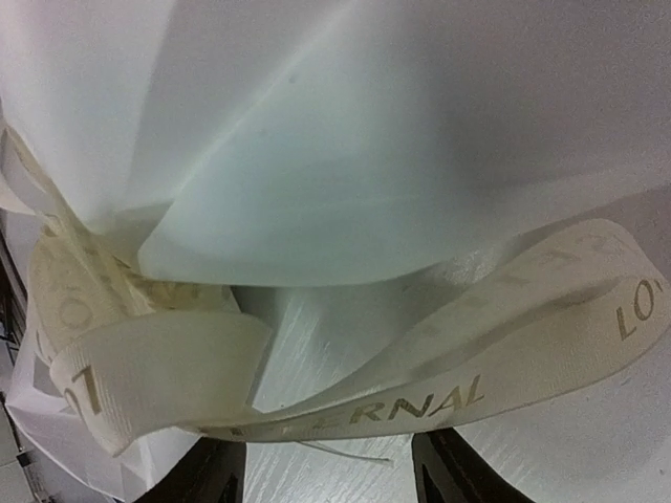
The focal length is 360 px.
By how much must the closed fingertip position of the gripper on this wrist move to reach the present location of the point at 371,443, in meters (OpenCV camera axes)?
(0.014, 0.020, 0.026)

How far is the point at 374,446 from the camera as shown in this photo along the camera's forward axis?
12.0 centimetres

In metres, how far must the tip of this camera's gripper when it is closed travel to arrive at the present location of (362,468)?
0.046

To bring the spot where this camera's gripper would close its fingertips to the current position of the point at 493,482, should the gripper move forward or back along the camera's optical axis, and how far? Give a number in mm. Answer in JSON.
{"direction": "back", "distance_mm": 36}

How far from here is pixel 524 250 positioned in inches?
3.48

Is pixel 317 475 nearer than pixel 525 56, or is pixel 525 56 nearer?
pixel 525 56

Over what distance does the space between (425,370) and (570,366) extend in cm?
4.2

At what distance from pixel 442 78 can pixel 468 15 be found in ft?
0.076

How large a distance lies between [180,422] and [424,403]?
0.059 m

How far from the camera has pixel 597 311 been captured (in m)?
0.079

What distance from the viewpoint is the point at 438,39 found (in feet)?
0.306

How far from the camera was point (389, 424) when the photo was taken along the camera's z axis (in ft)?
0.264

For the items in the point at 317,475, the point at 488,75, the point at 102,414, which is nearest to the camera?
the point at 102,414

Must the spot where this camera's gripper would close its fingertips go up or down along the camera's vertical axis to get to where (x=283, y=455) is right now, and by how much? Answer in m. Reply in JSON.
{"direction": "down", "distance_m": 0.038}

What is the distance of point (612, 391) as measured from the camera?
80 millimetres

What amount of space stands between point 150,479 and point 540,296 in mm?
168

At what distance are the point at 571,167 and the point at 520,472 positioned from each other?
99 mm

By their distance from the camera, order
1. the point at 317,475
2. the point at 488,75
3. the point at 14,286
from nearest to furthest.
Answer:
the point at 488,75, the point at 317,475, the point at 14,286

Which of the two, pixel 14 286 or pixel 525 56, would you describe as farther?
pixel 14 286

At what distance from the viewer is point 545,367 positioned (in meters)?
0.080

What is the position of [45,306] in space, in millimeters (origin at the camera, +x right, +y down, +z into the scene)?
(-76, 15, 76)

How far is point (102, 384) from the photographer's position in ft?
0.231

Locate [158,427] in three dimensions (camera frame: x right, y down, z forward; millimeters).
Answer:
(-39, 41, 71)

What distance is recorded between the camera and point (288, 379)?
134mm

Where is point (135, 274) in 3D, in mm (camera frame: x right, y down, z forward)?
(-53, 6, 91)

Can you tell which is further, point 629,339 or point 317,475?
point 317,475
